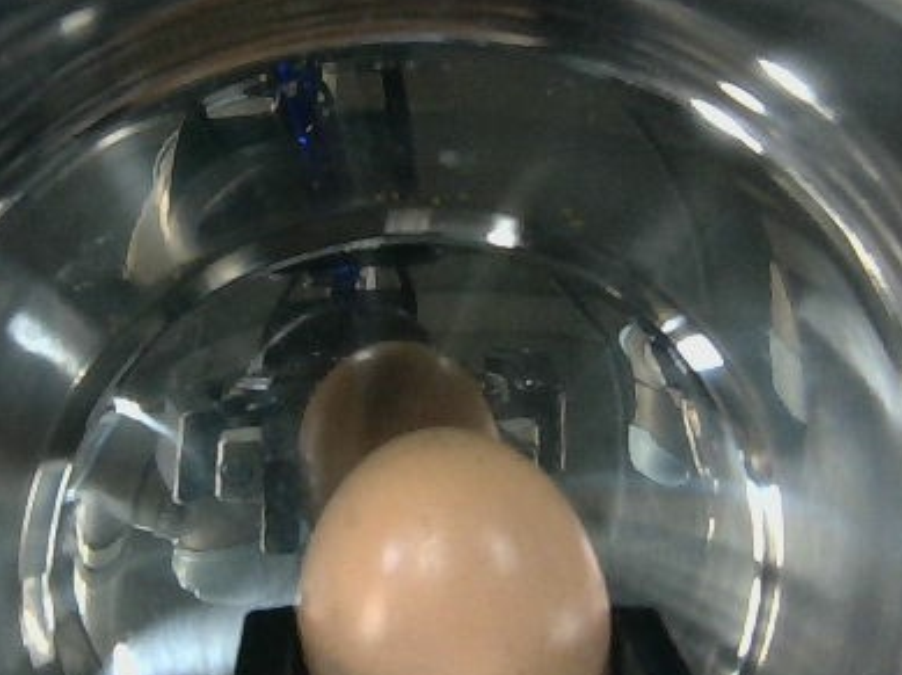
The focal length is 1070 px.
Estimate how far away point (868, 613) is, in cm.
19.2
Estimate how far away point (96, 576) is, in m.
0.196
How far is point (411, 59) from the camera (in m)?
0.164
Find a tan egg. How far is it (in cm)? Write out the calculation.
Position in the image: (451, 583)
Opposite edges: (302, 634), (608, 634)
Apparent size = 608 - 302 = 306 px
Physical size ≈ 4.0 cm
Distance from the camera = focal length * physical size / apparent size = 1070 * 4.0 / 306 = 14.0 cm
